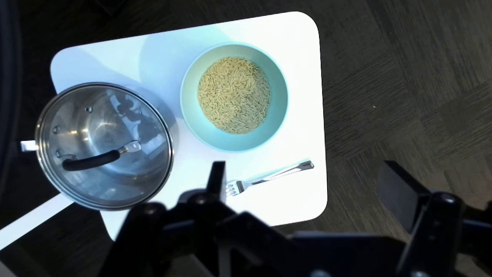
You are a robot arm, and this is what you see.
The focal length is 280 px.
1. Does a 130 millimeters opening suffice to grasp the steel pot at pixel [105, 185] across its width?
nope
2. How far does the camera sit from the steel pot at pixel [105, 185] in mm? Roughly is fine. Tell me briefly.
It's 392 millimeters away.
3. So which is further, the blue bowl at pixel [235, 142] or the silver fork at pixel [278, 175]? Tell me briefly.
That's the silver fork.
